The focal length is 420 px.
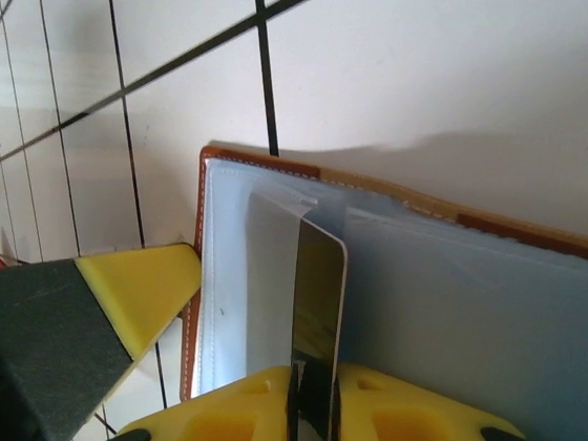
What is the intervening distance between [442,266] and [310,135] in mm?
50

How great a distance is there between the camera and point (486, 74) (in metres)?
0.078

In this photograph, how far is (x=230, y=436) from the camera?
0.071 metres

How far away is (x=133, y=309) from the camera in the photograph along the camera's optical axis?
131 mm

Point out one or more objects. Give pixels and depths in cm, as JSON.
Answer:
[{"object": "credit card", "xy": [320, 313], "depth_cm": 9.0}]

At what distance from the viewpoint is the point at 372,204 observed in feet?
0.322

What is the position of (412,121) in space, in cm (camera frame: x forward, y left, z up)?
(9.0, -2.6, 2.2)

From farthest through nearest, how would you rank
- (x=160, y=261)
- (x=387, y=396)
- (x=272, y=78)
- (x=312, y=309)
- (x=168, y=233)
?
(x=168, y=233)
(x=160, y=261)
(x=272, y=78)
(x=312, y=309)
(x=387, y=396)

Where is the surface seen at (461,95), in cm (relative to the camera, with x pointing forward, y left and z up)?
(8.2, -3.3, 2.5)

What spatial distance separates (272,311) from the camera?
0.125 metres

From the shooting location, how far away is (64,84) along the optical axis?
249 mm

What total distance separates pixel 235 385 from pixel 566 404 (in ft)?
0.193

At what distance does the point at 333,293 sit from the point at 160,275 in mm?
78

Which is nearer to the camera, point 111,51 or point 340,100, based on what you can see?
point 340,100

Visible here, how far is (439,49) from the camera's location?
8.4 cm

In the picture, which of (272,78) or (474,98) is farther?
(272,78)

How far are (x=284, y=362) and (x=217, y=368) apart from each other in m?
0.049

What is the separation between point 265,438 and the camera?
0.200ft
